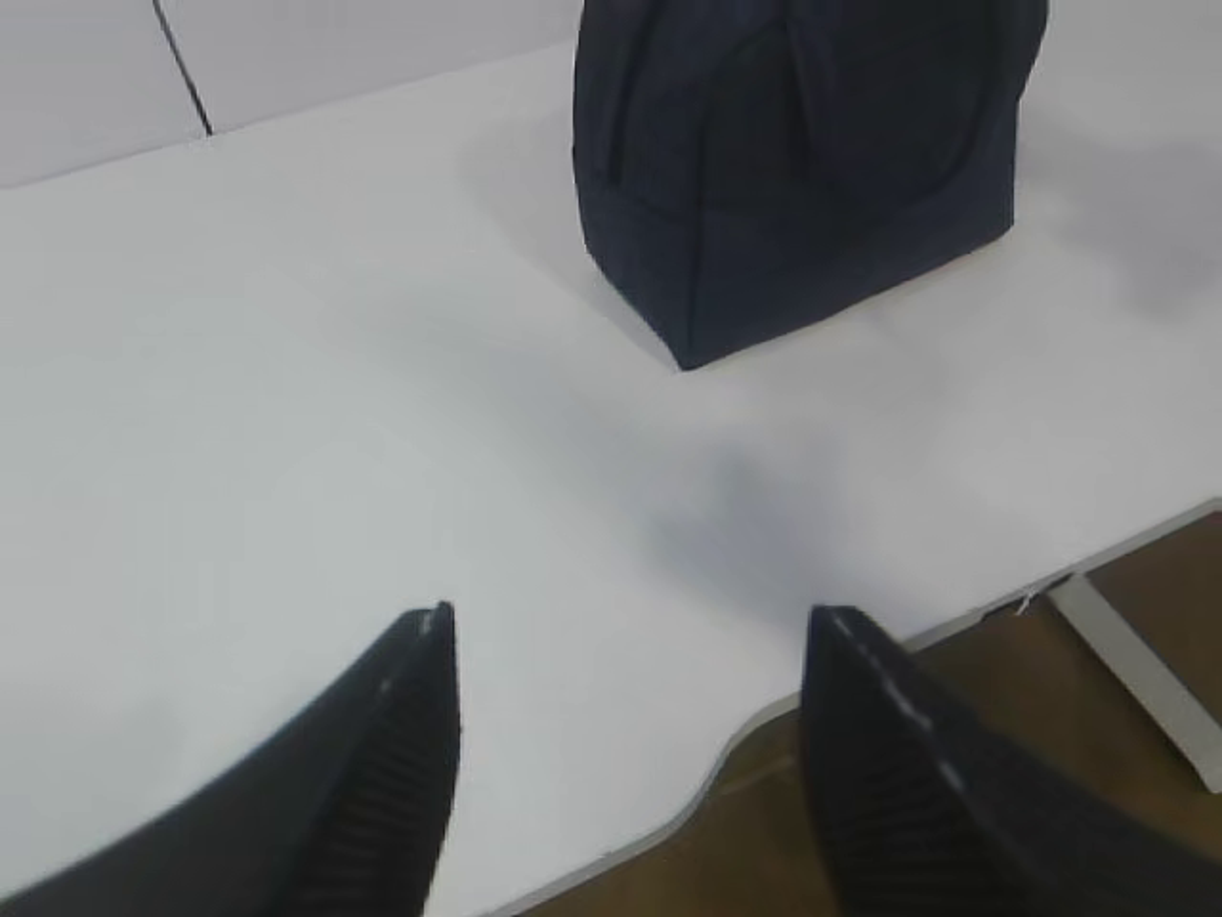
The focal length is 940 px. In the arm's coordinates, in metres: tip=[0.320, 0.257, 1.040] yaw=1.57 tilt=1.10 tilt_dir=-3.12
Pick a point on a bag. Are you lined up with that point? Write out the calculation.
Bag: at (787, 157)
Spot straight below the gripper: below the picture
Error right in the picture ≈ 0.071 m
Error up in the picture ≈ 0.326 m
Picture right, in the arm's axes = (cos(yaw), sin(yaw)) = (cos(1.57), sin(1.57)) = (0.001, 1.000)
Picture up, in the arm's axes = (-sin(yaw), cos(yaw)) = (-1.000, 0.001)
Move = error right · picture right + error up · picture up = 0.071 · (0.001, 1.000) + 0.326 · (-1.000, 0.001) = (-0.326, 0.071) m
New position = tip + move = (0.320, 0.257) + (-0.326, 0.071) = (-0.006, 0.328) m
Distance to move = √((-0.326)² + 0.071²) = 0.334 m
Lined up (within 0.02 m)? 0.334 ≥ 0.02, so no
